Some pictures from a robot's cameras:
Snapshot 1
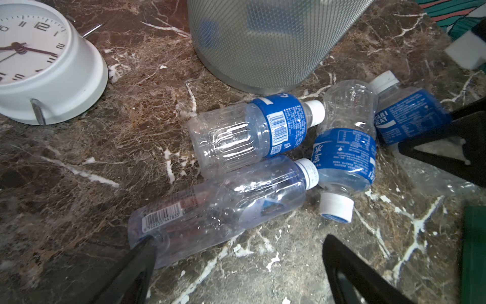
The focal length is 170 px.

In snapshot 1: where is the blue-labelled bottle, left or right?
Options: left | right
right
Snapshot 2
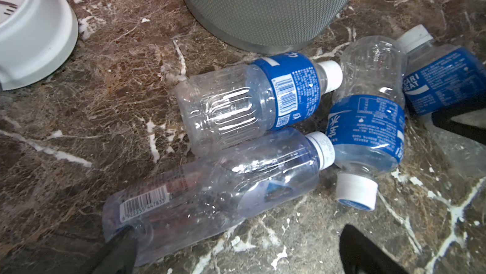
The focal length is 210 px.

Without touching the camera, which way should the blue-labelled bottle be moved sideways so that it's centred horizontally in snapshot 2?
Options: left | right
left
